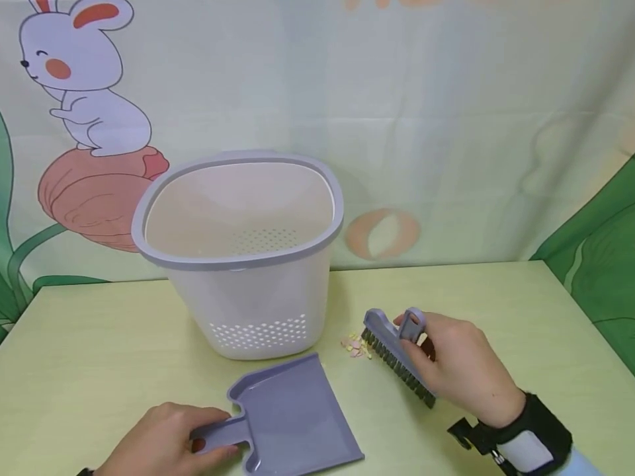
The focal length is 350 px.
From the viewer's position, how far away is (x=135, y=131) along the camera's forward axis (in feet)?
1.585

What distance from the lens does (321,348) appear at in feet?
1.927

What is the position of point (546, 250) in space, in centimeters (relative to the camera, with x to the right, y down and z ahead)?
(46.0, 2.7, 70.1)

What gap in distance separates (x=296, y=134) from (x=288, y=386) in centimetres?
40.8

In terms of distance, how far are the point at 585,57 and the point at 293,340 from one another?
561 millimetres

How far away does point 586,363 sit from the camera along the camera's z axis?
0.535 metres

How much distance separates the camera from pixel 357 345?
1.890 ft

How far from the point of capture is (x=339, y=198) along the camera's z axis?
438 millimetres

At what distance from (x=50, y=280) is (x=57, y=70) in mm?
454

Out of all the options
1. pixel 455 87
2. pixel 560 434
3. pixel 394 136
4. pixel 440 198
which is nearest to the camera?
pixel 560 434

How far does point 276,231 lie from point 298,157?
18.4 cm

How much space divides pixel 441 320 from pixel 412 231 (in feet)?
0.996

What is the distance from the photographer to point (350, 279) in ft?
2.238

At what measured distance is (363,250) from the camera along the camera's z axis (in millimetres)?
688

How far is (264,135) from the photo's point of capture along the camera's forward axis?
1.643 ft

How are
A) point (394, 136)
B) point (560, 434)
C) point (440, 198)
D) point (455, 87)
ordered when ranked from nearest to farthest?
point (560, 434) < point (455, 87) < point (394, 136) < point (440, 198)

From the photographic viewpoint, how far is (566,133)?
0.509 metres

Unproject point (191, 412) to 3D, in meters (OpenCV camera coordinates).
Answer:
(-0.147, 0.227, 0.418)

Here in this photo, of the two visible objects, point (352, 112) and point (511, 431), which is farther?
point (352, 112)

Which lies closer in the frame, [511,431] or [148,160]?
[511,431]

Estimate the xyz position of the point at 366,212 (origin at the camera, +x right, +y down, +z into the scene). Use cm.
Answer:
(8.8, -5.1, 62.9)

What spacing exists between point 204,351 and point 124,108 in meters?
0.406

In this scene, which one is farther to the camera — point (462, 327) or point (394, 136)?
point (394, 136)
